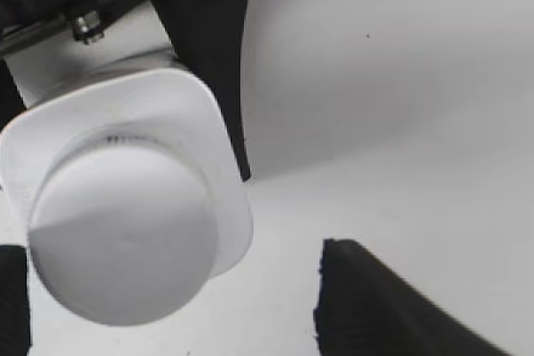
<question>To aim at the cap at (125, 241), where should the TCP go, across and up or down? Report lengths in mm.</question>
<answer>Left by 10 millimetres / up by 9 millimetres</answer>
